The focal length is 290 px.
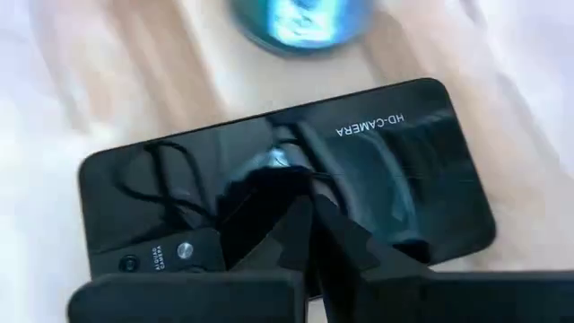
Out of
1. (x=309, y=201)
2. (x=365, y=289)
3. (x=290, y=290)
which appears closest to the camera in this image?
(x=290, y=290)

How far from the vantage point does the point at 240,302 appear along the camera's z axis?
3.5 centimetres

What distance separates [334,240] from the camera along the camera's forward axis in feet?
0.249

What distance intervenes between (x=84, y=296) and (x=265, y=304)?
0.071ft

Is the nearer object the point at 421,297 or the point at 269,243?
the point at 421,297

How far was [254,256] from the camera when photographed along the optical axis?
0.063 meters

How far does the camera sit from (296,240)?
0.230ft

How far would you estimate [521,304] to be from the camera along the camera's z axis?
0.035 meters

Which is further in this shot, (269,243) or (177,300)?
(269,243)

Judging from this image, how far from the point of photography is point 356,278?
0.198ft

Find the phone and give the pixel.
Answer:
(287, 179)

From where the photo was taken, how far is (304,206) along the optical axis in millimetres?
92

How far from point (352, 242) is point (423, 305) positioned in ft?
0.109

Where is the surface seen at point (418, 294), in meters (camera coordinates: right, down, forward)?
(0.018, 0.017, 0.038)

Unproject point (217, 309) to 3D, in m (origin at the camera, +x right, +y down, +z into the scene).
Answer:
(-0.008, 0.018, 0.035)

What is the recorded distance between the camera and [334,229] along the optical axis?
0.079 meters

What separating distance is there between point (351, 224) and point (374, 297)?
0.029 m
